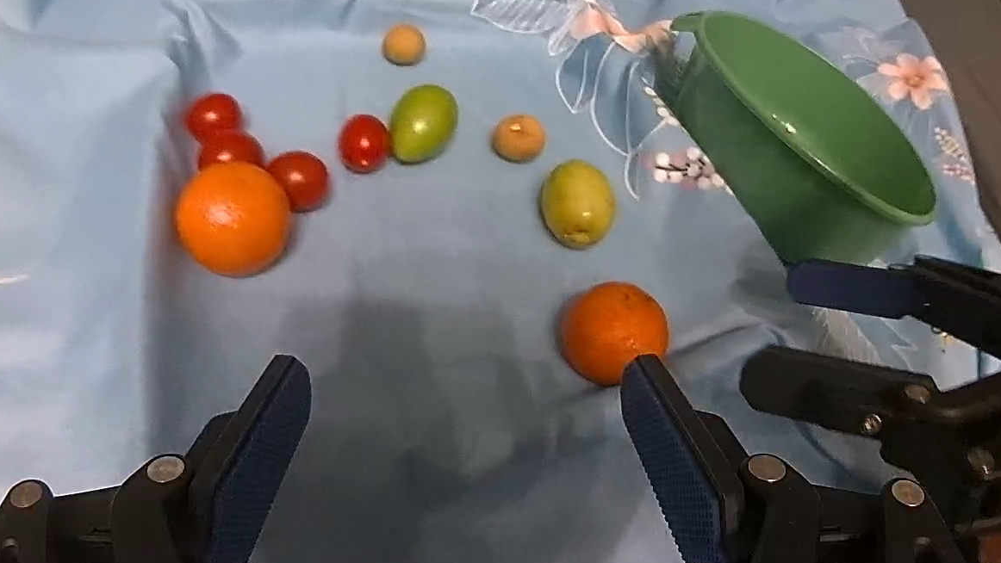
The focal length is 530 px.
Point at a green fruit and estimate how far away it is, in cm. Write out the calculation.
Location: (575, 197)
Edges: (549, 175), (606, 232)
Size in the image = sqrt((606 - 549)^2 + (232 - 175)^2) = 81 px
Physical size: about 3.8 cm
Depth = focal length * physical size / size in the image = 530 * 3.8 / 81 = 24.9 cm
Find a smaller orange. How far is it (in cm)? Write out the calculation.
Location: (608, 325)
Edges: (565, 360), (657, 302)
Size in the image = sqrt((657 - 565)^2 + (360 - 302)^2) = 109 px
Physical size: about 4.3 cm
Depth = focal length * physical size / size in the image = 530 * 4.3 / 109 = 20.9 cm
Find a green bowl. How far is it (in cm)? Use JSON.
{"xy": [809, 155], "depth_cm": 21.8}
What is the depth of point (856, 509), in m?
0.060
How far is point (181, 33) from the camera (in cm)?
24.9
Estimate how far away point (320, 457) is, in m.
0.162
